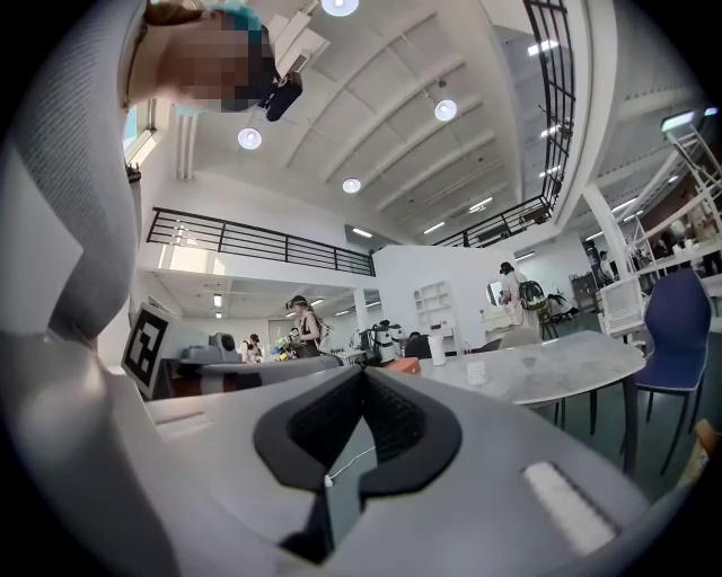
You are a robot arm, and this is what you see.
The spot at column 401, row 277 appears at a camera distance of 5.05 m.
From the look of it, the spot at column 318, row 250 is 4.71 m from the camera.
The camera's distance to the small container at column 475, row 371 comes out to 0.56 m.
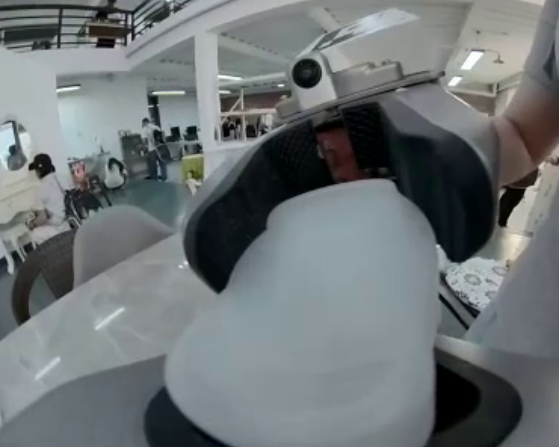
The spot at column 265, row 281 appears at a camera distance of 0.10 m.
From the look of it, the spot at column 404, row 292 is 0.09 m from the camera.
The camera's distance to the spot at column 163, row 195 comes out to 4.19 m.
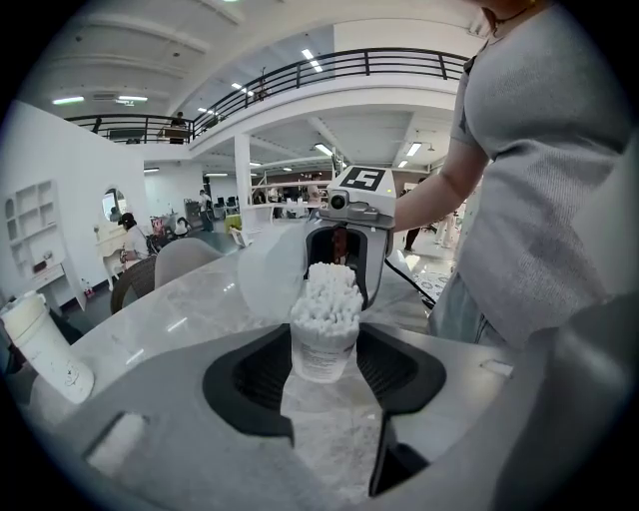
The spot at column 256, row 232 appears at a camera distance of 1.94 m.
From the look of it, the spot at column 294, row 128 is 3.14 m from the camera.
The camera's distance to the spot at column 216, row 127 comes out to 2.61 m.
